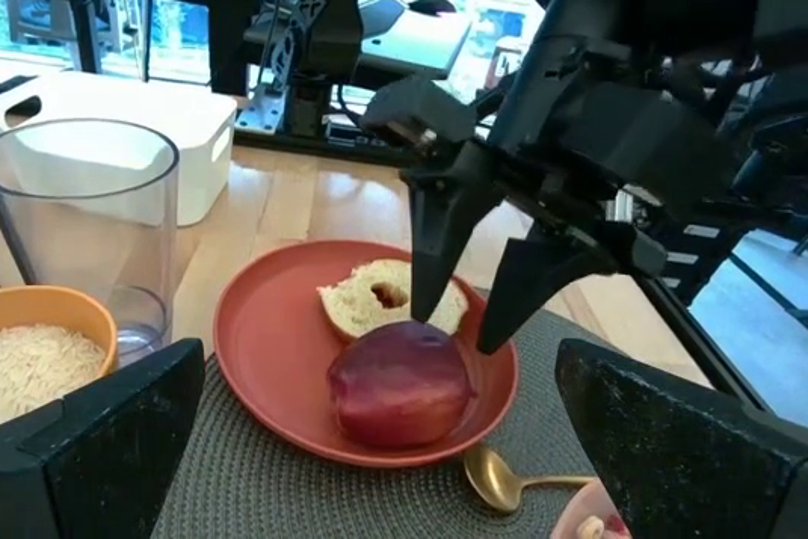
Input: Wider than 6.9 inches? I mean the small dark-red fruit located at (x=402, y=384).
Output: No
